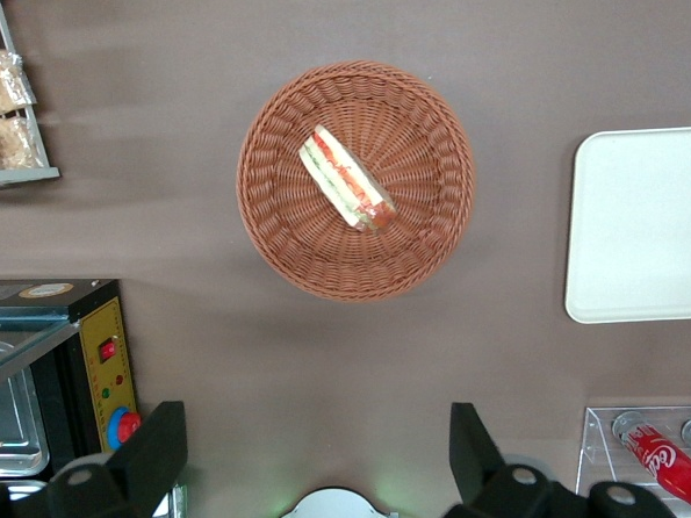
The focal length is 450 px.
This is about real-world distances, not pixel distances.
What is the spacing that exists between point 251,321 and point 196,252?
126 mm

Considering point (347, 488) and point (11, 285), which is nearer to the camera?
point (11, 285)

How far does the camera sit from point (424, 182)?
0.591 metres

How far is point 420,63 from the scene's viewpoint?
0.570m

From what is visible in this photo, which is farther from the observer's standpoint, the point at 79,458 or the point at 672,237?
the point at 672,237

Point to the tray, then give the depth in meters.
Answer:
(648,224), 0.606 meters

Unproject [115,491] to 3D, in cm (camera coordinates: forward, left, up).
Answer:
(10.2, 5.2, -5.3)

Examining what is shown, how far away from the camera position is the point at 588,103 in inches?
22.60

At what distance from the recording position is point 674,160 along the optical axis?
0.584 meters

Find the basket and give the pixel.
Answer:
(265, 213)

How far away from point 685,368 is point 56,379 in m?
0.863

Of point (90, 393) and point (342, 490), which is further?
point (342, 490)

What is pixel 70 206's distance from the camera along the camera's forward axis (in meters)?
0.633

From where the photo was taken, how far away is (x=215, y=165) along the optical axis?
61.1 centimetres

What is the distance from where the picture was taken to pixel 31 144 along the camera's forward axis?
1.919ft

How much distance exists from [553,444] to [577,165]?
43.1 centimetres

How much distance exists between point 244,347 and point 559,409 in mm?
491

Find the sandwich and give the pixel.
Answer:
[346,180]

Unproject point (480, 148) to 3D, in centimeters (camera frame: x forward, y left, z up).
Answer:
(59.2, -17.8, 14.6)

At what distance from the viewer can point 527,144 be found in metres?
0.589
